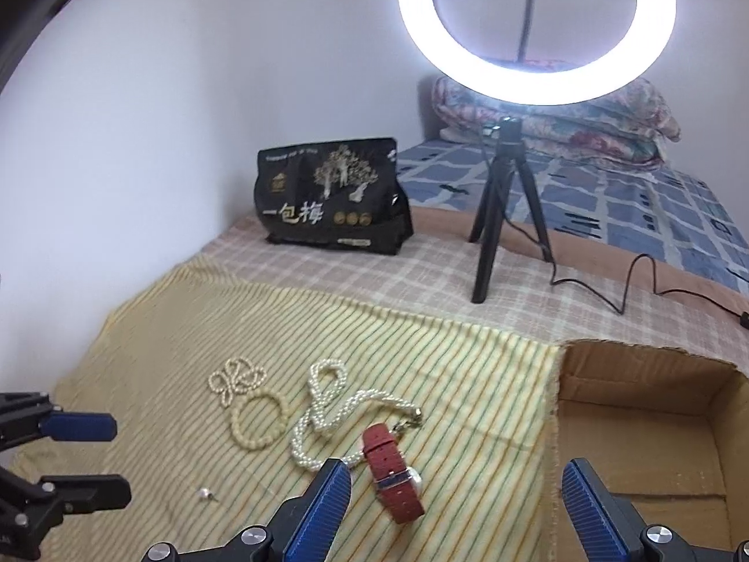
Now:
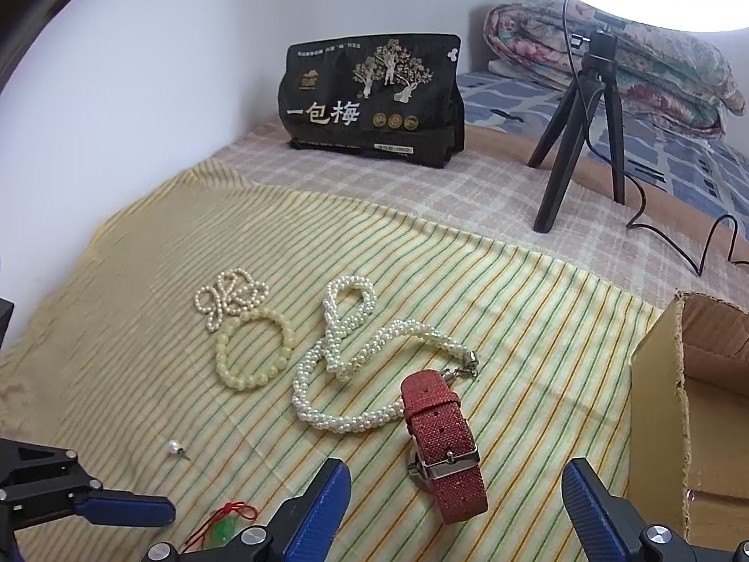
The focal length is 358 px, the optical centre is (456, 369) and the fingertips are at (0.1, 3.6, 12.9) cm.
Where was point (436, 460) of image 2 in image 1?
[382, 477]
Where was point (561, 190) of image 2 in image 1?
[489, 266]
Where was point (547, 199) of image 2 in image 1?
[479, 274]
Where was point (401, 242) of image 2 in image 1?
[363, 328]
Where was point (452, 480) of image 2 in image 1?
[395, 490]
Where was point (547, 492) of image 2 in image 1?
[477, 502]
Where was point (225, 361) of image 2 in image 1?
[239, 428]
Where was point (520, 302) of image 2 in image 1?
[455, 365]
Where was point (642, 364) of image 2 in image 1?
[547, 401]
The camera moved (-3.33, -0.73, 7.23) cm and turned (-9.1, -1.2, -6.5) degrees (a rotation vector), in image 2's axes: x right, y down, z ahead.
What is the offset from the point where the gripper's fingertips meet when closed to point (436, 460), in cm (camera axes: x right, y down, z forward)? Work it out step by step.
Same point in image 1: (382, 477)
Lens distortion: too large to triangulate
Estimated depth: about 11.9 cm
Right of the camera = (x - centre x) * depth / focal length = (436 - 456) * 11.9 / 358 = -0.7 cm
Down from the camera = (y - centre y) * depth / focal length = (460 - 369) * 11.9 / 358 = 3.0 cm
From the fingertips = (right, down, depth) - fingertips = (-0.7, 3.0, 11.9) - (0.1, 3.6, 12.9) = (-0.8, -0.6, -1.0) cm
Between the fingers? yes
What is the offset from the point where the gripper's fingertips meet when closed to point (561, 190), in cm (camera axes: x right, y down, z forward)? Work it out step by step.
Same point in image 1: (489, 266)
Lens distortion: too large to triangulate
Estimated depth: about 27.6 cm
Right of the camera: about 9.2 cm
Down from the camera: about -15.7 cm
From the fingertips = (right, down, depth) - fingertips = (9.2, -15.7, 27.6) - (0.1, 3.6, 12.9) = (9.1, -19.3, 14.7) cm
Between the fingers? no
